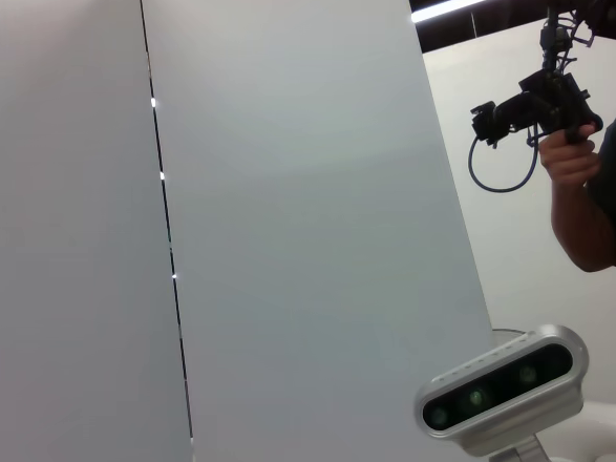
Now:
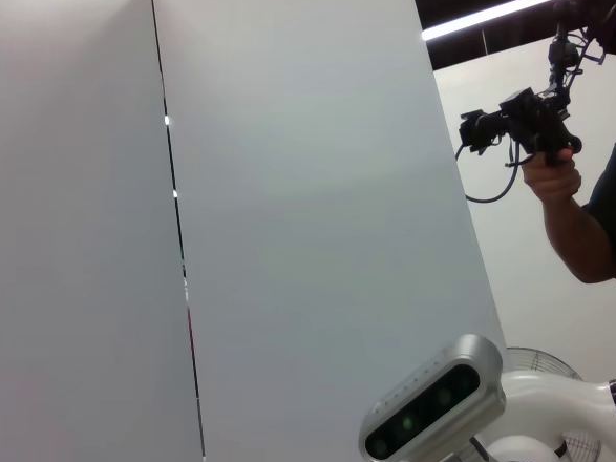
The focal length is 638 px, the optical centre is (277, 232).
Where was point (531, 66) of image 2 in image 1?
[521, 49]
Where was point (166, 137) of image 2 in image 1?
[152, 118]
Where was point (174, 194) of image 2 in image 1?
[161, 177]
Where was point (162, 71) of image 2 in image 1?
[148, 51]
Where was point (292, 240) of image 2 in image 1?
[280, 223]
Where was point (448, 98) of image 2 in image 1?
[437, 80]
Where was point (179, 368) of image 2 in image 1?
[167, 351]
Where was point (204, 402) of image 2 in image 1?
[192, 386]
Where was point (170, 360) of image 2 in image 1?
[158, 344]
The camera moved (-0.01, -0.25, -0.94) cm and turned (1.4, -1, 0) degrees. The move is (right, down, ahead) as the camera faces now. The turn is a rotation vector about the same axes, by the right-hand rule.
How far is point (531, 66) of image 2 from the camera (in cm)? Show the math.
In image 1: (521, 49)
Lens distortion: small
Without the rotation = (521, 49) rotated by (-1.4, 1, 0) degrees = (532, 65)
Parallax in x = 532 - 531 = 1 px, too small to triangulate
Depth by eye ≈ 305.5 cm
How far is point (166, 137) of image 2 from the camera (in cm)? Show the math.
In image 1: (152, 118)
Lens distortion: small
Without the rotation = (152, 118) rotated by (-1.4, 1, 0) degrees = (164, 134)
Parallax in y = 134 - 137 = -3 px, too small to triangulate
Depth by eye ≈ 104.3 cm
